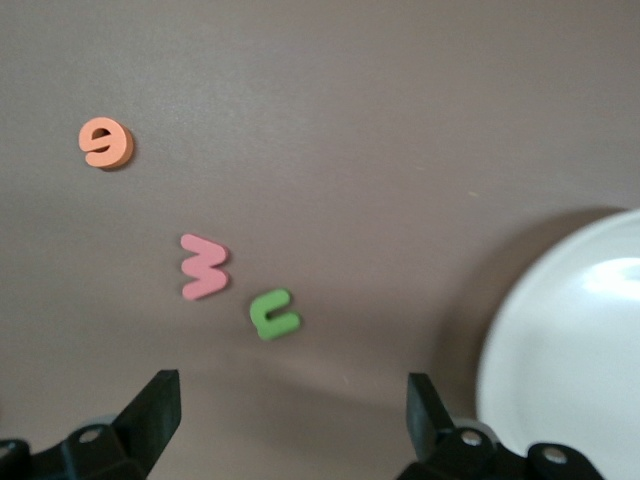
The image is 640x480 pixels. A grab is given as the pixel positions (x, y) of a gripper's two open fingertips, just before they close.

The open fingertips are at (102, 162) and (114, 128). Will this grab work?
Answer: No

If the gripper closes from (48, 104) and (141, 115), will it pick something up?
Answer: No

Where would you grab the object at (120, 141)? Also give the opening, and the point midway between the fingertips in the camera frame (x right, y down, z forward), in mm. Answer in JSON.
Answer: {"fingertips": [[94, 187], [122, 103]], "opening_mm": 49, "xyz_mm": [-118, -53, 212]}

